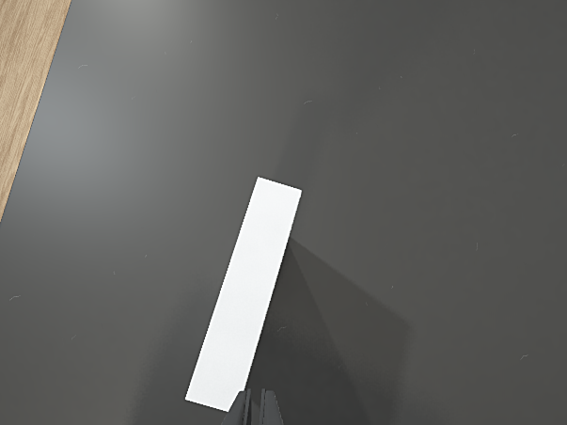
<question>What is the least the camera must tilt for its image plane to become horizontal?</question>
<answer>16°</answer>
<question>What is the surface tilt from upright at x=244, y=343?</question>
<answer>90°</answer>
